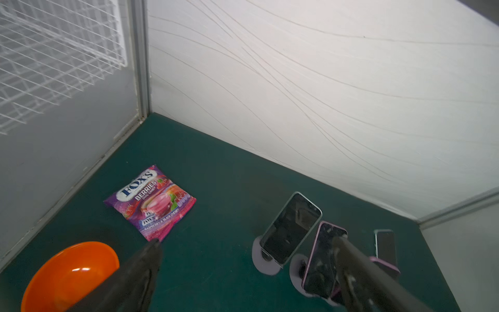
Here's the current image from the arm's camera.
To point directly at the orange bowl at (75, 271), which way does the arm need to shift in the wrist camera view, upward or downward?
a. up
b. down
b
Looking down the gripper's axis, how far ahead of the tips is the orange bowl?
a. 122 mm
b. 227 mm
a
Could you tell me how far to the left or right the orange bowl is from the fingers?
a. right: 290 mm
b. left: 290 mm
b
